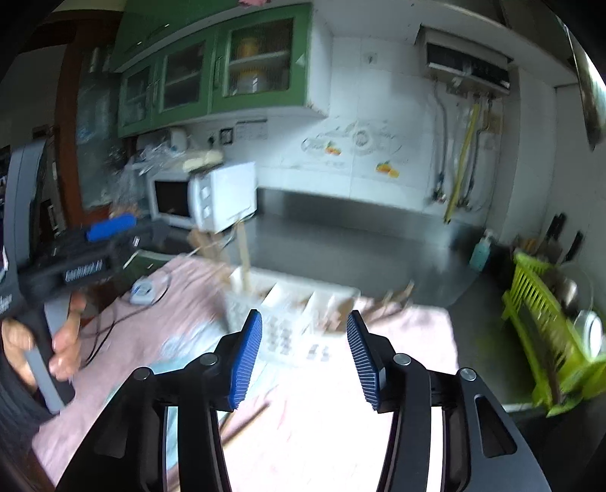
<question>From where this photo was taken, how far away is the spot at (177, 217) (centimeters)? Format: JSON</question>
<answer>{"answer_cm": 90.0}</answer>
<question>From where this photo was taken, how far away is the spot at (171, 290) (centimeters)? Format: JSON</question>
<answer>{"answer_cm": 52.7}</answer>
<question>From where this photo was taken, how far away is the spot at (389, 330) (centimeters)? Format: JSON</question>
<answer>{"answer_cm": 45.2}</answer>
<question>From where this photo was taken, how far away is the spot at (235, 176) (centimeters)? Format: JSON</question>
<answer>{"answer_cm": 87.5}</answer>
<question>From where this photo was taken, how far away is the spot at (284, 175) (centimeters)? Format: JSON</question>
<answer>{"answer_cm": 104.9}</answer>
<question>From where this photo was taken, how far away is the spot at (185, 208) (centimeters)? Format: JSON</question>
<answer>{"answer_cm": 86.0}</answer>
